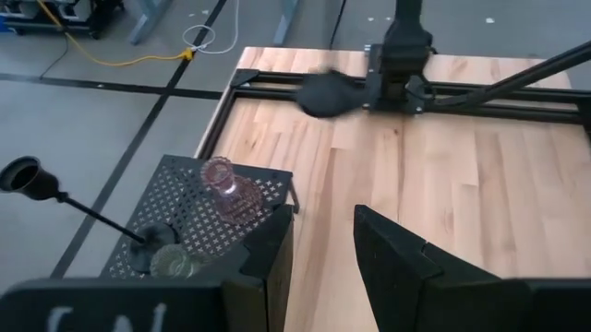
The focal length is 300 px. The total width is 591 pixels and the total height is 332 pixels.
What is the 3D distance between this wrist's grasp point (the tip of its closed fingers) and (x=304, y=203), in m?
0.45

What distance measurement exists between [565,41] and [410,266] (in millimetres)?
2470

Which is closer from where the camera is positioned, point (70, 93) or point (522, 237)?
point (522, 237)

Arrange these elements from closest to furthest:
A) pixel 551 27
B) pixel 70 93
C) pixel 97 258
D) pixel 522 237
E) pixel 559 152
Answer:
pixel 522 237 → pixel 559 152 → pixel 97 258 → pixel 551 27 → pixel 70 93

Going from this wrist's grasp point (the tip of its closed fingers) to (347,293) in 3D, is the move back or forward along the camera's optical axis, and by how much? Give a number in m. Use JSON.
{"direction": "forward", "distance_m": 0.361}

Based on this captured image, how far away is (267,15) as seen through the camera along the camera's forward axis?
2381mm

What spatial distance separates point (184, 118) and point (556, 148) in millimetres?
1848

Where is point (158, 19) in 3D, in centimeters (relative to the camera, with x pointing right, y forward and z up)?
(-120.8, 256.4, 129.2)

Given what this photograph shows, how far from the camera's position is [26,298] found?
0.04 m

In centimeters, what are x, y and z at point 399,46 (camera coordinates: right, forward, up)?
(17.8, 52.2, 21.5)

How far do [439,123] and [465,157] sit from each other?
9.2cm

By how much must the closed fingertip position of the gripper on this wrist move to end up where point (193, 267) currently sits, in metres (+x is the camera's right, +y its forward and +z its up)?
(-0.125, 0.219, -0.090)

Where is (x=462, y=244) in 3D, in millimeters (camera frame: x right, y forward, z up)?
(270, 487, -125)

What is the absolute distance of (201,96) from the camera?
199.7 centimetres

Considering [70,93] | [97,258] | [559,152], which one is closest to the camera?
[559,152]

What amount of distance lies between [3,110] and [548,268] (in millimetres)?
3160

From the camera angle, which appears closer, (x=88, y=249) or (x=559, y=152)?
(x=559, y=152)

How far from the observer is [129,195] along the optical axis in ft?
5.45

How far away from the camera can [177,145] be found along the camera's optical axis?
1.81 m

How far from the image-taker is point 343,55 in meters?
0.75

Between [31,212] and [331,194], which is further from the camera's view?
[31,212]

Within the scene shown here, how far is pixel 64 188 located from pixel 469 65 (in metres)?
2.12

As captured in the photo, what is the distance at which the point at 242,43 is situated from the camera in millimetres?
2232

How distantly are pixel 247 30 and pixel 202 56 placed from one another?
16.08 inches

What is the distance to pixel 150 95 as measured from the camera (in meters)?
2.07

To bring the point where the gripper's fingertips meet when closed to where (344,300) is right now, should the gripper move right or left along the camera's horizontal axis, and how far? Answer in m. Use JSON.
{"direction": "right", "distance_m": 0.063}

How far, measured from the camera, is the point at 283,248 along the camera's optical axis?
0.08 metres
